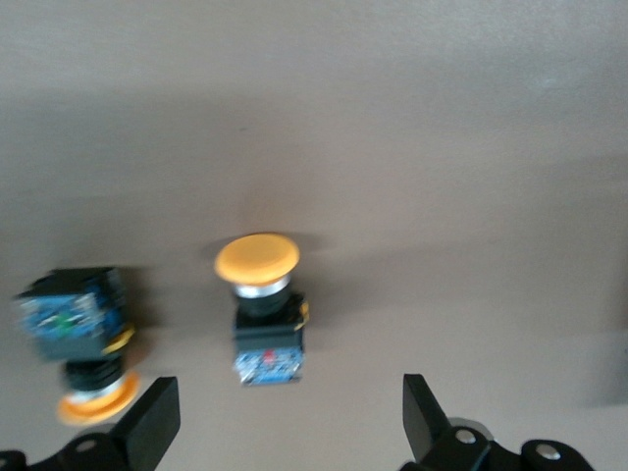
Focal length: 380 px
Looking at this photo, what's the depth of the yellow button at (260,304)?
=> 18.5 cm.
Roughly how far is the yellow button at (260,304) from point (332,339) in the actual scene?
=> 6.5 cm.
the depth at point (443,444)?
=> 10.1 cm.
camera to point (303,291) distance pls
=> 21.6 cm.
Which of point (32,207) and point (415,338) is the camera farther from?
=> Point (415,338).
